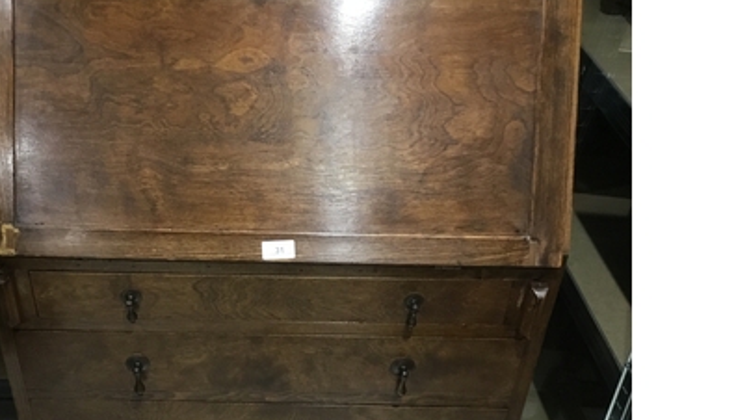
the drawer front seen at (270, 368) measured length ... 0.7 meters
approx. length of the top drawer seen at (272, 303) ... 0.7 meters
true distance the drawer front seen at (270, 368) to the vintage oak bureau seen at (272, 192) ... 0.3 meters
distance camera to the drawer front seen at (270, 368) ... 2.0 meters
